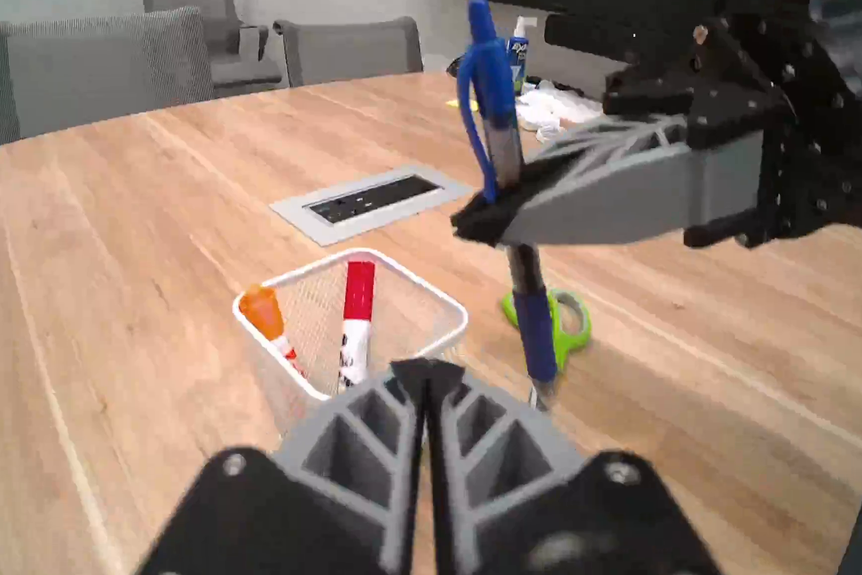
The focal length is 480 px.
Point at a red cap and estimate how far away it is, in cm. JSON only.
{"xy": [360, 283], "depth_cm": 28.9}
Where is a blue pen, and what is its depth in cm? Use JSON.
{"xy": [483, 67], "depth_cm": 12.1}
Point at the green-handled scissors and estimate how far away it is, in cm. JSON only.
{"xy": [572, 337], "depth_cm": 39.7}
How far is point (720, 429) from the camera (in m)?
0.34
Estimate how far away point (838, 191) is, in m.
0.13
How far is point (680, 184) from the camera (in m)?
0.13
